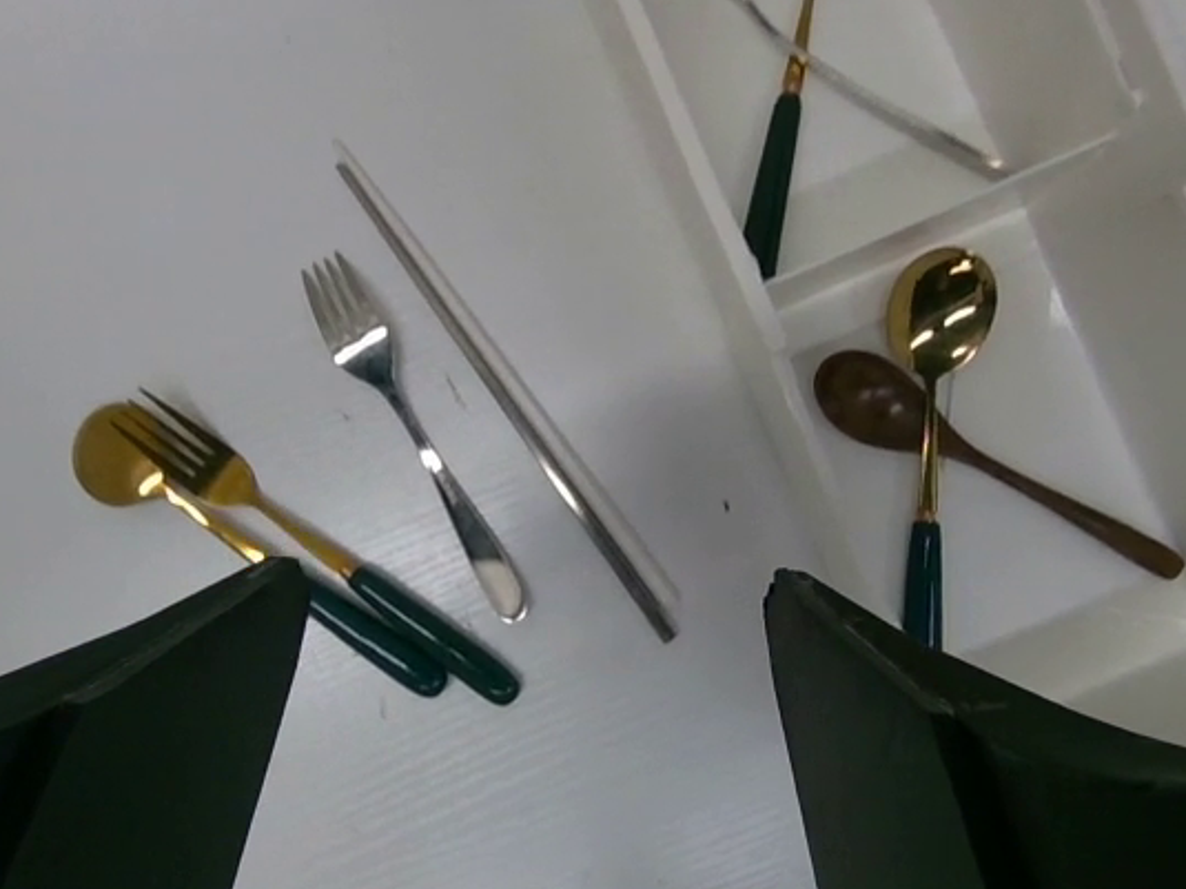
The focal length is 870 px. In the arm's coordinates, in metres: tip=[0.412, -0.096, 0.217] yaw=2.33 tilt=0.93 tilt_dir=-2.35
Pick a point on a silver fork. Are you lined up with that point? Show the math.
Silver fork: at (351, 322)
Going straight down, the gripper lands at: (575, 553)
Gap right in the image ≈ -0.089 m
Gap up in the image ≈ 0.091 m
Image right, in the arm's axes = (cos(yaw), sin(yaw)) = (cos(2.33), sin(2.33)) = (-0.688, 0.725)
Image up, in the arm's axes = (-sin(yaw), cos(yaw)) = (-0.725, -0.688)
Move = gap right × image right + gap up × image up = -0.089 × (-0.688, 0.725) + 0.091 × (-0.725, -0.688) = (-0.005, -0.127) m
Target = tip + move = (0.412, -0.096) + (-0.005, -0.127) = (0.407, -0.223) m
Distance to move = √((-0.005)² + (-0.127)²) = 0.127 m
Lined up (within 0.02 m)? 0.127 ≥ 0.02, so no
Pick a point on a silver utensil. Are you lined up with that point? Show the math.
Silver utensil: at (646, 584)
Going straight down, the gripper lands at: (575, 553)
Gap right in the image ≈ 0.029 m
Gap up in the image ≈ -0.012 m
Image right, in the arm's axes = (cos(yaw), sin(yaw)) = (cos(2.33), sin(2.33)) = (-0.688, 0.725)
Image up, in the arm's axes = (-sin(yaw), cos(yaw)) = (-0.725, -0.688)
Move = gap right × image right + gap up × image up = 0.029 × (-0.688, 0.725) + (-0.012) × (-0.725, -0.688) = (-0.011, 0.029) m
Target = tip + move = (0.412, -0.096) + (-0.011, 0.029) = (0.401, -0.067) m
Distance to move = √((-0.011)² + 0.029²) = 0.031 m
Lined up (within 0.02 m)? 0.031 ≥ 0.02, so no
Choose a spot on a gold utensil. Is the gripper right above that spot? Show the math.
Gold utensil: at (182, 446)
Going straight down, the gripper lands at: (575, 553)
Gap right in the image ≈ -0.158 m
Gap up in the image ≈ 0.041 m
Image right, in the arm's axes = (cos(yaw), sin(yaw)) = (cos(2.33), sin(2.33)) = (-0.688, 0.725)
Image up, in the arm's axes = (-sin(yaw), cos(yaw)) = (-0.725, -0.688)
Move = gap right × image right + gap up × image up = -0.158 × (-0.688, 0.725) + 0.041 × (-0.725, -0.688) = (0.079, -0.143) m
Target = tip + move = (0.412, -0.096) + (0.079, -0.143) = (0.491, -0.239) m
Distance to move = √(0.079² + (-0.143)²) = 0.163 m
Lined up (within 0.02 m)? 0.163 ≥ 0.02, so no
